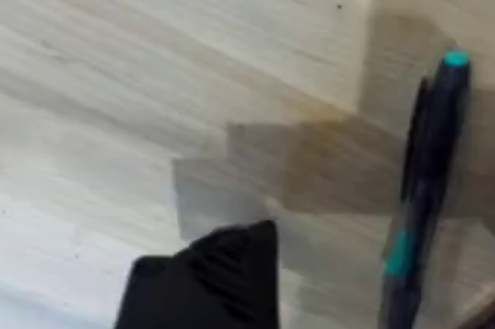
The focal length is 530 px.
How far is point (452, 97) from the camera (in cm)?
16.8
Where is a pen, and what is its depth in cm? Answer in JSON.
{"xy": [442, 94], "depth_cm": 16.8}
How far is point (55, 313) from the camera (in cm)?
24.2
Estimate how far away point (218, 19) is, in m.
0.17
